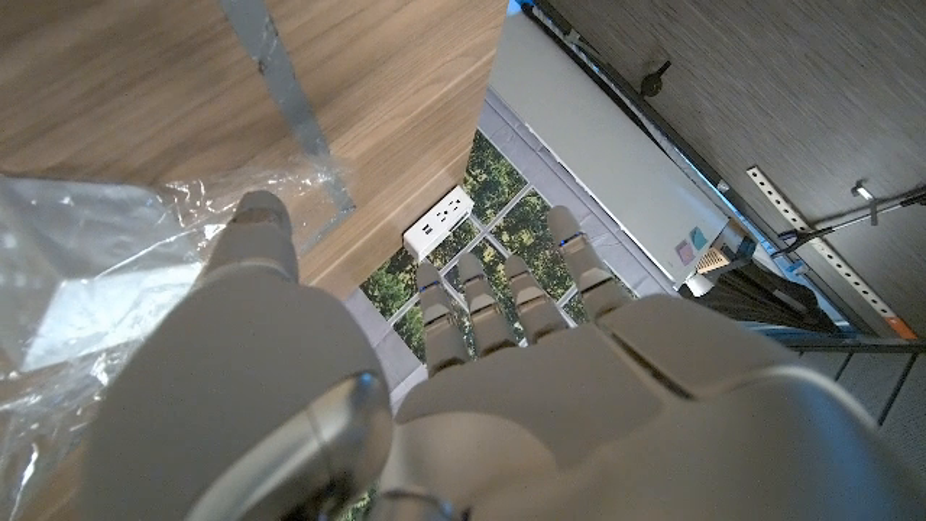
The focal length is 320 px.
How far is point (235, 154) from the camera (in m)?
0.197
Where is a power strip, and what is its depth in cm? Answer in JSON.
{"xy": [423, 238], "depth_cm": 57.0}
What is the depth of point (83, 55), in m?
0.119
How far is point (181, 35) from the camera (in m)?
0.136
